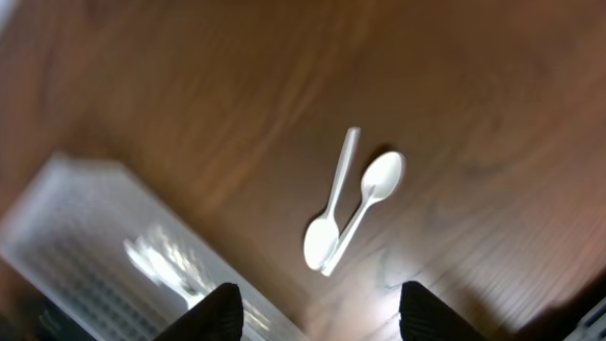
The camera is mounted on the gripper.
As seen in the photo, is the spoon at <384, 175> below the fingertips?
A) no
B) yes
A
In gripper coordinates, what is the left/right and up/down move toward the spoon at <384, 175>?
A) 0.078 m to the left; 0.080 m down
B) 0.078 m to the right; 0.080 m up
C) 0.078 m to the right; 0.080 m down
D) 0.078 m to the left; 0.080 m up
C
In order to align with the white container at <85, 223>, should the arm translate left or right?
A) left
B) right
A
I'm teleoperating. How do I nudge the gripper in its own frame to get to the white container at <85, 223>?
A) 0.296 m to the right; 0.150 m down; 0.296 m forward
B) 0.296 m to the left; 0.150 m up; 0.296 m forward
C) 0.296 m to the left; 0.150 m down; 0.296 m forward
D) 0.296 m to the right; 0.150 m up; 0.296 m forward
C
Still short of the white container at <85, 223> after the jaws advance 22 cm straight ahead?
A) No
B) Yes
B
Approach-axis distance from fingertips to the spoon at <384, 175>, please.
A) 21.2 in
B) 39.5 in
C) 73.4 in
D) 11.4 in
D
